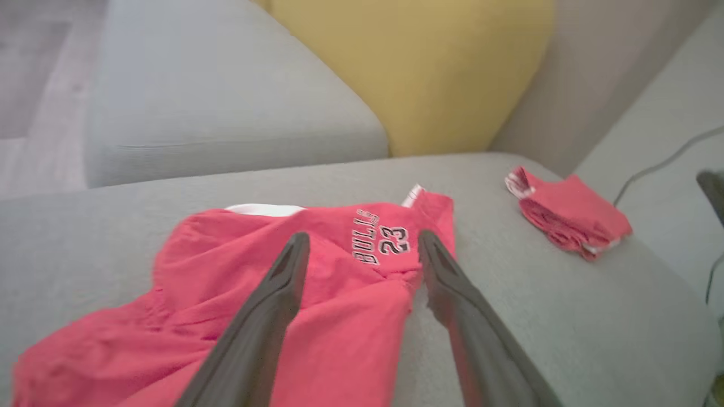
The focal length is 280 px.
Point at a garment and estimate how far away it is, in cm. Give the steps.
Position in the image: (584, 225)
Edge pixels: (514, 169), (611, 247)
Size in pixels = sqrt((611 - 514)^2 + (247 - 169)^2) = 124 px
True size ≈ 17.6 cm
Depth = focal length * true size / size in pixels = 280 * 17.6 / 124 = 39.7 cm
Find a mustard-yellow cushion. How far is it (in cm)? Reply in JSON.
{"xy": [436, 58], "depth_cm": 54.7}
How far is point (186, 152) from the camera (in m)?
0.425
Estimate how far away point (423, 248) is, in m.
0.097
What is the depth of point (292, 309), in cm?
8.1
